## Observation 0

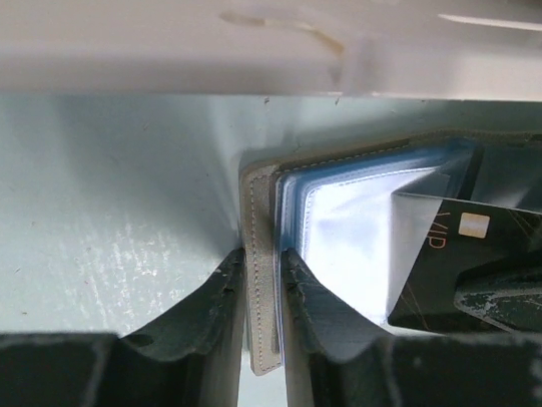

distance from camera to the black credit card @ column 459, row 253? 15.6cm
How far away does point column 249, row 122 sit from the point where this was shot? 12.1cm
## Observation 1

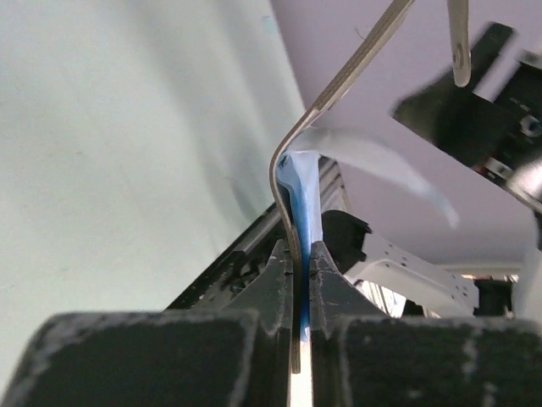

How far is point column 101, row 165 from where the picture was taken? 37.6cm
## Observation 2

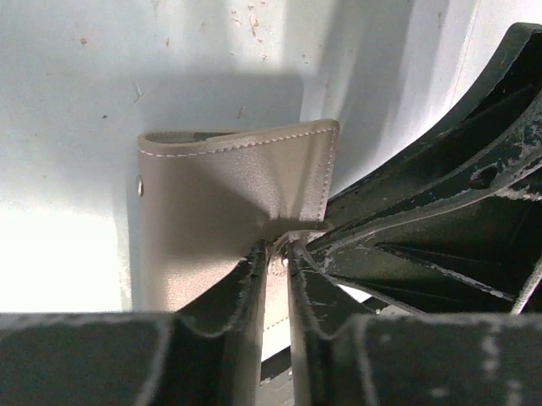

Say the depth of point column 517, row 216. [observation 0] 13.9cm
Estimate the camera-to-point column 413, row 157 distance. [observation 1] 72.1cm
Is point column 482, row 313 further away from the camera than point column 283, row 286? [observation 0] Yes
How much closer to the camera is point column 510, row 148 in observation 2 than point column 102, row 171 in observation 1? 26.7cm
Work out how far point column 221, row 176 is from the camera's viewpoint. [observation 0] 12.9cm
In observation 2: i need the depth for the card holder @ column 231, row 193 12.9cm
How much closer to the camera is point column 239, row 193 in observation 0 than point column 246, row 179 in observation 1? 42.4cm
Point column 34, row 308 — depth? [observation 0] 13.4cm
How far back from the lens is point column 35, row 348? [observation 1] 3.5cm
